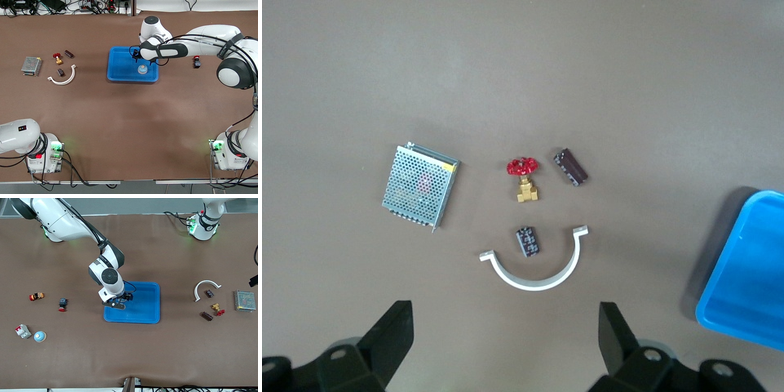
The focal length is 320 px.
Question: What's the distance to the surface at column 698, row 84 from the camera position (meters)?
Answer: 0.510

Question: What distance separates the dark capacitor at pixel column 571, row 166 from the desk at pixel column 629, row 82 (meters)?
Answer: 0.166

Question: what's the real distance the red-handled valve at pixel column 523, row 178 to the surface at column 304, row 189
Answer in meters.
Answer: 0.410

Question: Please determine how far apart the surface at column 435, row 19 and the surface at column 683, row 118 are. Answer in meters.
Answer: 0.439

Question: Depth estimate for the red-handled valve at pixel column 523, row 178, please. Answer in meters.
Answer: 0.533

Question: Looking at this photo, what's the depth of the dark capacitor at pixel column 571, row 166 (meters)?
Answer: 0.526

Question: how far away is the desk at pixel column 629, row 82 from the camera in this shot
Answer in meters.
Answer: 0.516

